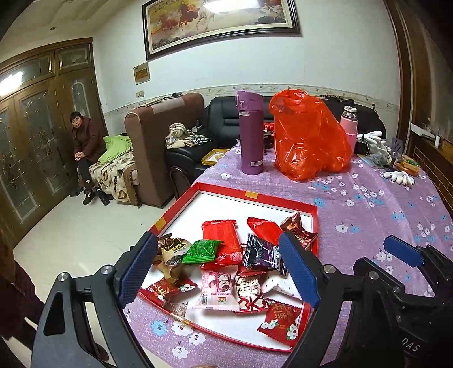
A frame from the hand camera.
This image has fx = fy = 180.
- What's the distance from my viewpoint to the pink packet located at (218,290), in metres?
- 0.178 metres from the camera.
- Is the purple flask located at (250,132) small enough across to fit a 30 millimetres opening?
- Nope.
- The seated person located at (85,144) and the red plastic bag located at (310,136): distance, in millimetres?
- The distance is about 2417 millimetres.
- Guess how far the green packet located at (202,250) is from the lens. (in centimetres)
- Close to 20.8 centimetres.
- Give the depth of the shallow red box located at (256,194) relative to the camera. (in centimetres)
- The camera is 33.9 centimetres from the shallow red box located at (256,194).
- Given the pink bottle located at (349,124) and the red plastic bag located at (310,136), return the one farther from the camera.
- The pink bottle, I'd say.
